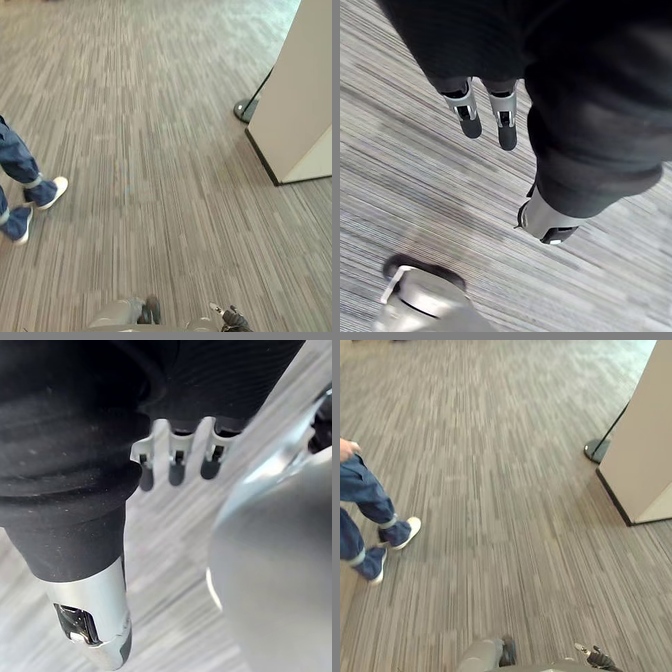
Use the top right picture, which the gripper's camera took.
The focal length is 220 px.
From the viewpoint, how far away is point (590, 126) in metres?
0.062

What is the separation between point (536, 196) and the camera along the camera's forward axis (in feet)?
0.331

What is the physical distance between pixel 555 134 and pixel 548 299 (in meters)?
0.625

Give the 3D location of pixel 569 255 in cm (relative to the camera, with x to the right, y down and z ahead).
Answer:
(18.1, 25.6, 59.2)

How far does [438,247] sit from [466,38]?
20.46 inches

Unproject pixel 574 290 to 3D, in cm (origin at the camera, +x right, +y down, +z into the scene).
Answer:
(19.3, 35.1, 58.0)

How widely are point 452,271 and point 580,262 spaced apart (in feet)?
1.132

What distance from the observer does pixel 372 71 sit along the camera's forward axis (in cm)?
56.6

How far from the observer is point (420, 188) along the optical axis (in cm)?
53.9

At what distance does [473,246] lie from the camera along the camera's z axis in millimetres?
541

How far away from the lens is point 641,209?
65.5cm

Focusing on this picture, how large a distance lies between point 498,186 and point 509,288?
261 millimetres

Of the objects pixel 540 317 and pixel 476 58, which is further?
pixel 540 317

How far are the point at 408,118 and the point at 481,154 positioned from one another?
188 mm

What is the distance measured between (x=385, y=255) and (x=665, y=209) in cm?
81.2

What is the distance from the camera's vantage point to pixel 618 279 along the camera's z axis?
60.7 centimetres

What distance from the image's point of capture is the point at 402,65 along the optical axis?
580 millimetres

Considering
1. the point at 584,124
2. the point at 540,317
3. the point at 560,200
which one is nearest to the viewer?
the point at 584,124

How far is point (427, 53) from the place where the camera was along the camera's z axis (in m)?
0.090

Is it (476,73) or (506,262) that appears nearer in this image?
(476,73)

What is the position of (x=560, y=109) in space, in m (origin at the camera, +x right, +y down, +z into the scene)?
(0.017, -0.017, 0.065)

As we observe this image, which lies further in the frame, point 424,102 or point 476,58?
point 424,102

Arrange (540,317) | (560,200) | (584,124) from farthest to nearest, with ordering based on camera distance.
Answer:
(540,317), (560,200), (584,124)
